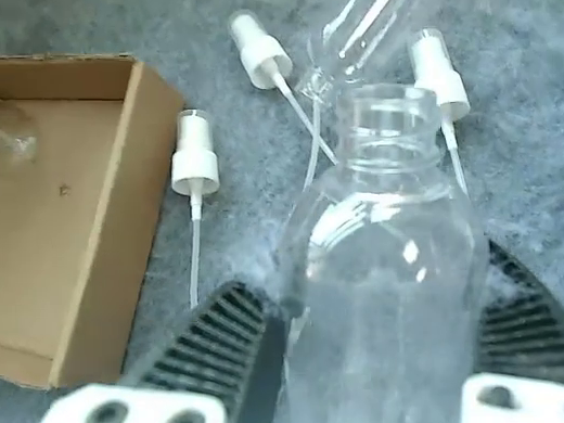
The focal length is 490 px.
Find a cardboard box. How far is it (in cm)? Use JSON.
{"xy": [68, 229], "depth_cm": 27.1}
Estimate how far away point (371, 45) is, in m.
0.252
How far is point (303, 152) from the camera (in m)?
0.245
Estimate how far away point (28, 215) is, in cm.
28.2
